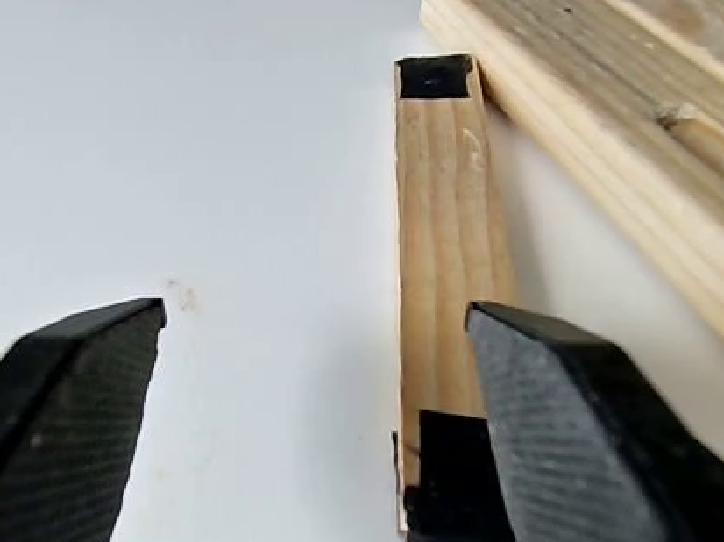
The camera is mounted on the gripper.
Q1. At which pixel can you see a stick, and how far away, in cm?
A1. x=442, y=214, 14 cm

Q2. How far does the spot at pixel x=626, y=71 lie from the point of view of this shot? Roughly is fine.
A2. 15 cm.

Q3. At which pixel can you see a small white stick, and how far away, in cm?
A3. I can't spot any small white stick.

